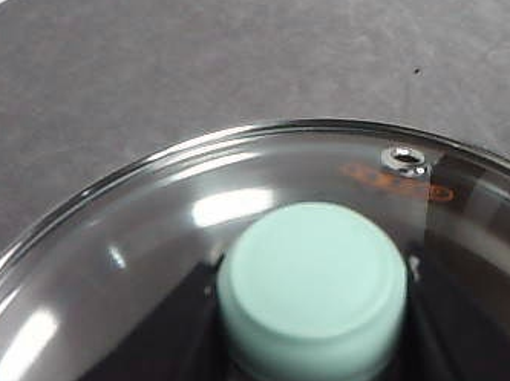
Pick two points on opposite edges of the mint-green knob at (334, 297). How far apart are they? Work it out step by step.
Physical span ~ 2.7 cm
Edge pixels: (219, 297), (403, 297)
Apparent span = 403 - 219 = 184 px
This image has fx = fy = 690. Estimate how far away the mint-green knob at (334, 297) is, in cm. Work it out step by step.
Depth = focal length * physical span / apparent span = 690 * 2.7 / 184 = 10.1 cm
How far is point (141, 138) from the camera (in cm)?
41.1
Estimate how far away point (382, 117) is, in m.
0.430
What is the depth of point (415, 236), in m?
0.182
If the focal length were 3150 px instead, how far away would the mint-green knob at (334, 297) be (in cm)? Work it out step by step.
Depth = focal length * physical span / apparent span = 3150 * 2.7 / 184 = 46.2 cm
